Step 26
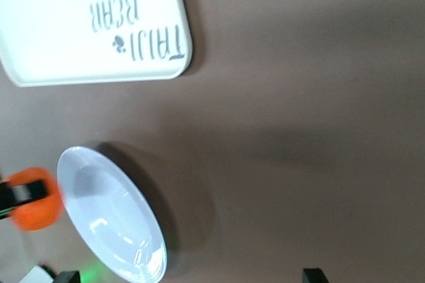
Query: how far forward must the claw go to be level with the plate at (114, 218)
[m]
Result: 0.382 m
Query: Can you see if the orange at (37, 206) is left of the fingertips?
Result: yes
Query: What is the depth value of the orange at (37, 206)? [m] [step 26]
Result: 0.468 m
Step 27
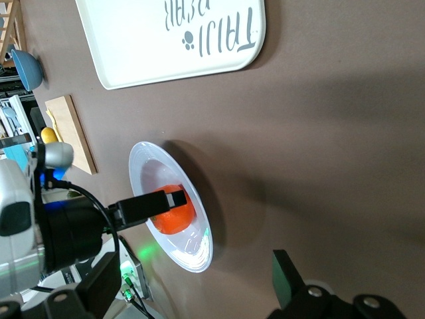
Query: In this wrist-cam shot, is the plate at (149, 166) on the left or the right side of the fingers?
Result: left
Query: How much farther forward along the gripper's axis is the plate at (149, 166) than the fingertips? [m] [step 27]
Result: 0.259 m
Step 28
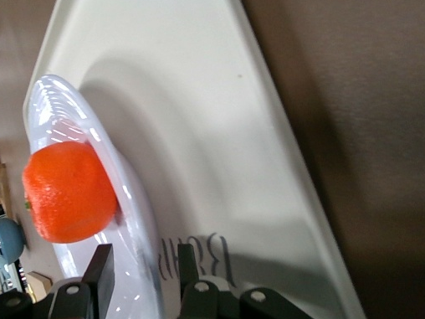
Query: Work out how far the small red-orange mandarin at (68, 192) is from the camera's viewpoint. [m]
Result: 0.207 m
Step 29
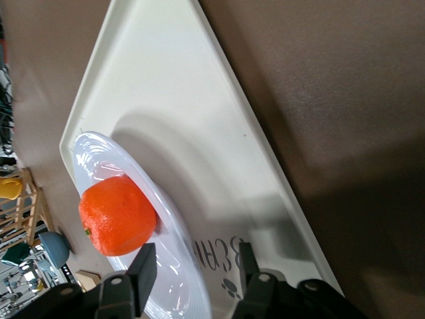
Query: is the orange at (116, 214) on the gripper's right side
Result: no
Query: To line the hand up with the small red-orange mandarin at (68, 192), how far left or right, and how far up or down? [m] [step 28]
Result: 0.051 m left, 0.023 m up
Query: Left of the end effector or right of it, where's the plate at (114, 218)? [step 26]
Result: left
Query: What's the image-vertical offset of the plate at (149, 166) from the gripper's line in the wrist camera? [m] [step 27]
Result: 0.020 m up
